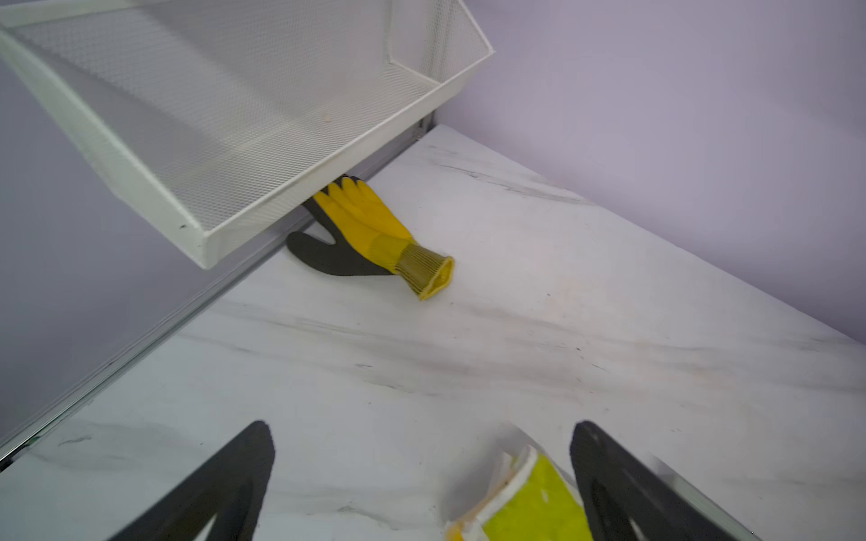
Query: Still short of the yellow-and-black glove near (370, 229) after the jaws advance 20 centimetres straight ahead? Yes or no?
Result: Yes
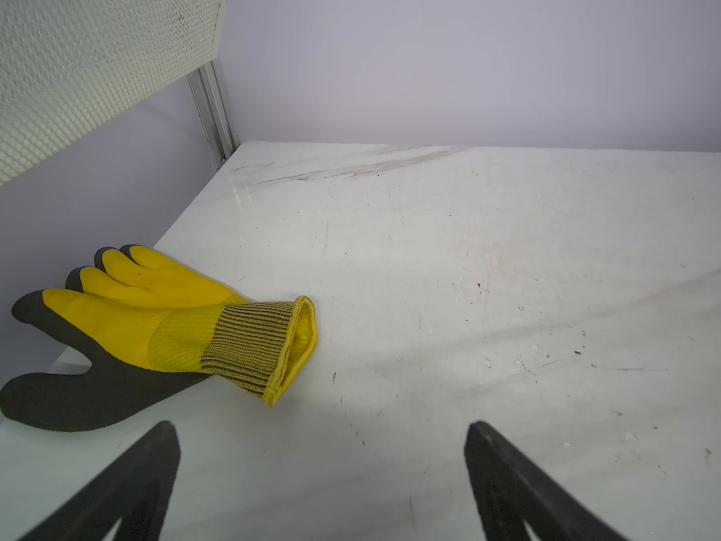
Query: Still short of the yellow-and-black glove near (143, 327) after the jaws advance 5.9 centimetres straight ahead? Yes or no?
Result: Yes
